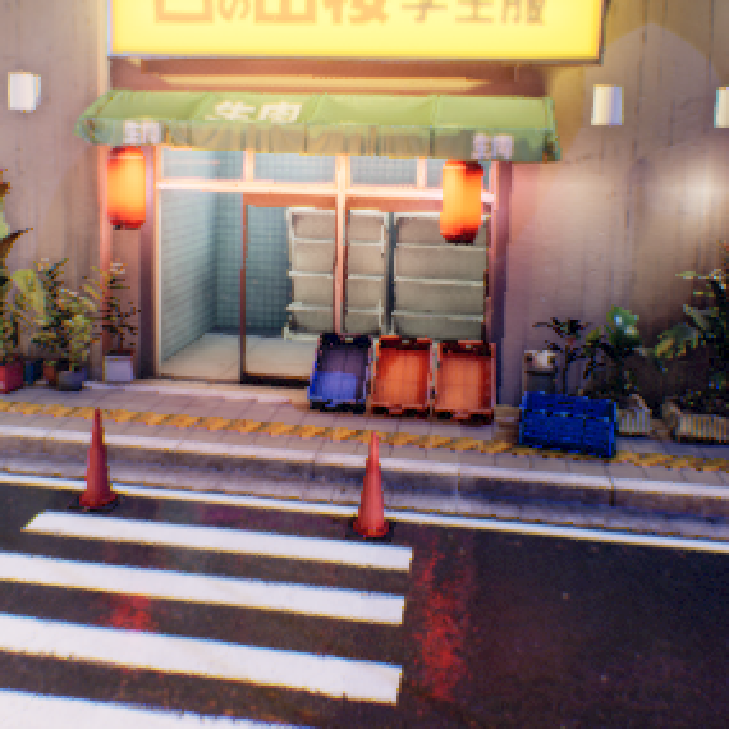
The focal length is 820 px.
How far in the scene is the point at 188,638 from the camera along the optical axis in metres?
5.61

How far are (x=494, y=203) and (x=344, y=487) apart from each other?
3.72 metres

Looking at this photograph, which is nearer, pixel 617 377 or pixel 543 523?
pixel 543 523

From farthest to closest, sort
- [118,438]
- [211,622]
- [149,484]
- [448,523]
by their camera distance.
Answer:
[118,438], [149,484], [448,523], [211,622]

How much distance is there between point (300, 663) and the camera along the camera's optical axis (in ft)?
17.8

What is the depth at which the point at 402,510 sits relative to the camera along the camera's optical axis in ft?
24.8

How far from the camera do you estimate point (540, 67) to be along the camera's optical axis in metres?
8.79

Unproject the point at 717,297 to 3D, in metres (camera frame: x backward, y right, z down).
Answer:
(-8.55, 3.65, -0.74)

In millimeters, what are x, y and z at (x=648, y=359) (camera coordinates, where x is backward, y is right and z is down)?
(-8634, 2936, -111)

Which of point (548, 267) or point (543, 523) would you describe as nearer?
point (543, 523)

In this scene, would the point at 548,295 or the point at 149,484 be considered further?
the point at 548,295

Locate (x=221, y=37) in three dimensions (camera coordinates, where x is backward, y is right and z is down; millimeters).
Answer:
(-9004, -1666, -3816)

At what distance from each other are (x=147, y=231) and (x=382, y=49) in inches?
142

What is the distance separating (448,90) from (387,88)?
0.70m

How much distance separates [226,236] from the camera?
12942 mm

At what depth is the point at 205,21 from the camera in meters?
8.98

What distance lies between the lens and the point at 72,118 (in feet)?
30.7

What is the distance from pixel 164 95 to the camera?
9.15 m

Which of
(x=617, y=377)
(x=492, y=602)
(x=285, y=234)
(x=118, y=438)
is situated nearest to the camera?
(x=492, y=602)

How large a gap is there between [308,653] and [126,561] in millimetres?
1801

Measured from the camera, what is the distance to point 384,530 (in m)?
7.10

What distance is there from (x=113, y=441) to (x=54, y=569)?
2.09m

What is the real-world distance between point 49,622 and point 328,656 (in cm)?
188
